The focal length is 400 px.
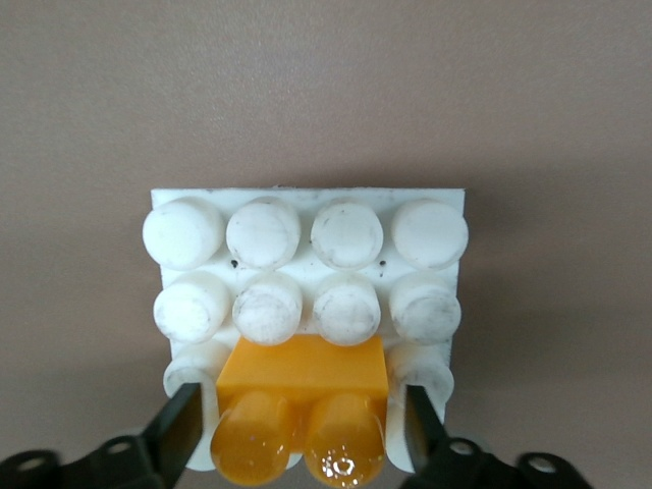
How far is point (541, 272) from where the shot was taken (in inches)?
6.82

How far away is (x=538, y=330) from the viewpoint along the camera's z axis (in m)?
0.18

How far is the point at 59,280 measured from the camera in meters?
0.18

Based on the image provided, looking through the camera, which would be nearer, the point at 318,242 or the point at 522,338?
the point at 318,242

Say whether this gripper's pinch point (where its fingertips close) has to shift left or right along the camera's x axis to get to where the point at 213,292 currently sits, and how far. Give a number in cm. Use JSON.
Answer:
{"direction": "left", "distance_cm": 3.6}

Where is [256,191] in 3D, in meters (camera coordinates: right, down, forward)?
(-0.029, -0.023, 0.158)

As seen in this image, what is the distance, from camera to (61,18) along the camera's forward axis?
148 mm

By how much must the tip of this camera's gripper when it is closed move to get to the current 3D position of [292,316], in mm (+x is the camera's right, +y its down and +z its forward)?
(-4, -36, -9)

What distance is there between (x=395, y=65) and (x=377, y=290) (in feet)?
0.29

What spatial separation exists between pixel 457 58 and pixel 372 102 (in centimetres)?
3.6

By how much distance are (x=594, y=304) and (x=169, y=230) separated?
7.26 inches

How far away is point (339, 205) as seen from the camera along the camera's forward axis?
0.15 meters

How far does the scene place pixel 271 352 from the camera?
0.511 ft

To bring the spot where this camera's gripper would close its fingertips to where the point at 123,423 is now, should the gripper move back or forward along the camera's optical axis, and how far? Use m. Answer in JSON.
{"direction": "forward", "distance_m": 0.033}

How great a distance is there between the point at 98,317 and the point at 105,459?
96 millimetres

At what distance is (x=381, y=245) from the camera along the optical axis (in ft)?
0.50

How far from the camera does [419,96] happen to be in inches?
6.06

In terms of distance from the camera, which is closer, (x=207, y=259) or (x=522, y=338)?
(x=207, y=259)

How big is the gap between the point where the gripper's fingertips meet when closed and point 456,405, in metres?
0.08

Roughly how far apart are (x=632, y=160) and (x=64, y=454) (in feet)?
0.98

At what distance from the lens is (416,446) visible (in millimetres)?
129

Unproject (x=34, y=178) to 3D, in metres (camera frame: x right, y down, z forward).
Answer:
(-0.124, -0.029, 0.164)

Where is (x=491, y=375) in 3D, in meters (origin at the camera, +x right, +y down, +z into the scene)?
(0.078, 0.060, 0.188)

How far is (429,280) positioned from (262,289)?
6.6cm
